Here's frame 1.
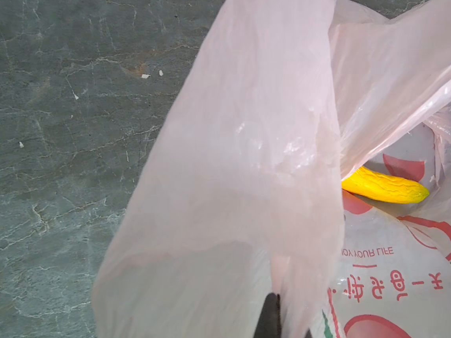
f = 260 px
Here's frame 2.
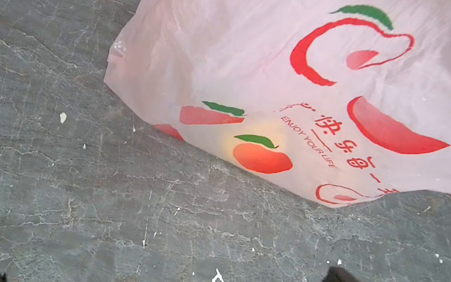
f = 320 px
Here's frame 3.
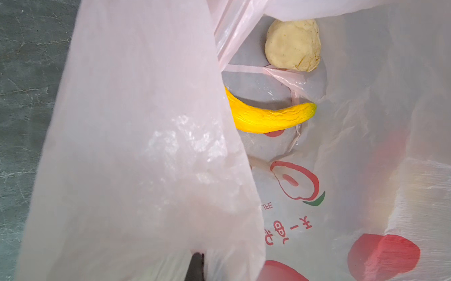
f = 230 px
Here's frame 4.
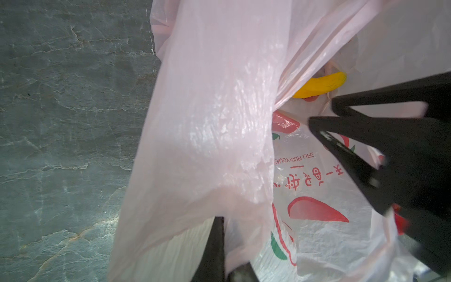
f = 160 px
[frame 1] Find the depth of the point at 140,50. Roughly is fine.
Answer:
about 28 cm
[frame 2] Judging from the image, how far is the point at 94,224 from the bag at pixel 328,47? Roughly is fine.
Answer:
about 23 cm
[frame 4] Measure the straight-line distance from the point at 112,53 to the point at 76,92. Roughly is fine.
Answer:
about 5 cm
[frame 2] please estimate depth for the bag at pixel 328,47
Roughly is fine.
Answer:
about 18 cm
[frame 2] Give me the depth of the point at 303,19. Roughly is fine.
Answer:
about 16 cm
